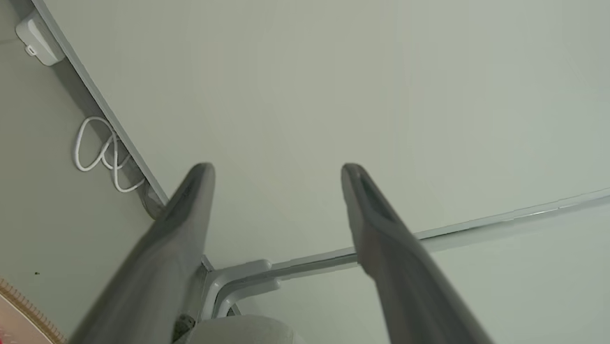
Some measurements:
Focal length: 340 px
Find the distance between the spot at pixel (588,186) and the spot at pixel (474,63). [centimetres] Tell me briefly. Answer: Just about 44 cm.
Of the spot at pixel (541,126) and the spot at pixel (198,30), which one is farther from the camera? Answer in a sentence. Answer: The spot at pixel (541,126) lies farther out.
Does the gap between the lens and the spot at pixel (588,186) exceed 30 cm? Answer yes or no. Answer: yes
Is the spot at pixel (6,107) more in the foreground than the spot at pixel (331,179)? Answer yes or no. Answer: yes
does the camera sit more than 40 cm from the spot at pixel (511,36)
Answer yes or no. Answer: yes
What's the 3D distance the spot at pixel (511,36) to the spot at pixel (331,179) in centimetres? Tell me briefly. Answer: About 46 cm apart.
